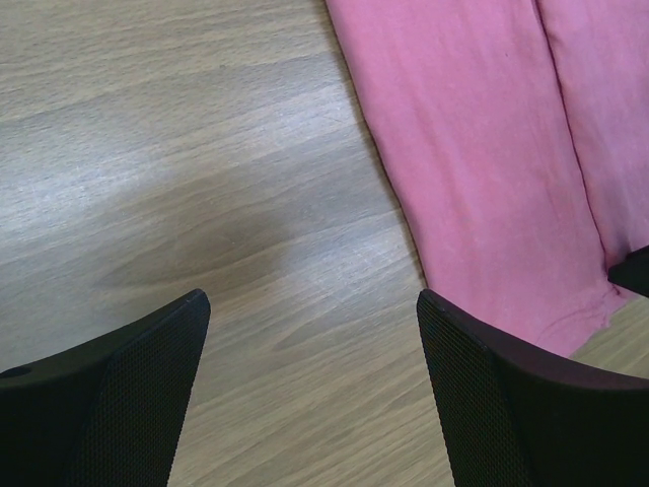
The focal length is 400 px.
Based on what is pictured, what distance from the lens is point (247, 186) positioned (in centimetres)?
20.6

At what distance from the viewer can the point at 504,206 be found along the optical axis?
26.5 centimetres

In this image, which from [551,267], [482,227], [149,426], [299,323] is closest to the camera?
[149,426]

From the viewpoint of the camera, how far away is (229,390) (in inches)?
8.51

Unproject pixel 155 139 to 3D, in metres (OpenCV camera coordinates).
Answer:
(-0.082, -0.052, 0.188)

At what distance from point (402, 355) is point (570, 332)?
14.9 cm

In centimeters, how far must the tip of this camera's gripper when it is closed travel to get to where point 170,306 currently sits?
4.9

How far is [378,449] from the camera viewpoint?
255mm

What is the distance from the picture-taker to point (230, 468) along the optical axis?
22.2 centimetres

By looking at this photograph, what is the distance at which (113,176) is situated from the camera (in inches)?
7.23

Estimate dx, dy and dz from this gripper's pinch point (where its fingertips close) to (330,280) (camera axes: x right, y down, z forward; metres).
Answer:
(0.008, 0.000, 0.079)

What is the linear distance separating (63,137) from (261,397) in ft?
0.534

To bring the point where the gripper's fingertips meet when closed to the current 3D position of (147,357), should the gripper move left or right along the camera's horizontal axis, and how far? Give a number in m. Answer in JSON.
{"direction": "left", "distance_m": 0.039}

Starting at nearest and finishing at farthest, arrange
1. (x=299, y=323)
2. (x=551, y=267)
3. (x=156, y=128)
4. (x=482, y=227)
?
(x=156, y=128)
(x=299, y=323)
(x=482, y=227)
(x=551, y=267)

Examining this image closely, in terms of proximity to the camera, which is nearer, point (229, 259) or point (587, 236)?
point (229, 259)

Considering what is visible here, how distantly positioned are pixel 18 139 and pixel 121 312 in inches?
3.47

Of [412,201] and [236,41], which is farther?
[412,201]

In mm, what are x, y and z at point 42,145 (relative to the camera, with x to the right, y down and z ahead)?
(-125, -45, 173)

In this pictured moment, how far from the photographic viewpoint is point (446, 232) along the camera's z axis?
0.822ft

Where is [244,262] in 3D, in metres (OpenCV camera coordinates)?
(-0.043, 0.007, 0.210)

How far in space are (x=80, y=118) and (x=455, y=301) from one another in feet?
0.763

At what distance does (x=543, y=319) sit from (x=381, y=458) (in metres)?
0.154

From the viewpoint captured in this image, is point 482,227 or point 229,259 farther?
point 482,227

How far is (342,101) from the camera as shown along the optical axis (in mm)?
217

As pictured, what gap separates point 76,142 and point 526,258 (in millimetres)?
278

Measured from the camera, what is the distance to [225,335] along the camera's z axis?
211 mm

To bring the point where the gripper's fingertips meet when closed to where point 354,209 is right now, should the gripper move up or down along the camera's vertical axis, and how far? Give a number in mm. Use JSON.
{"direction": "up", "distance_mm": 41}
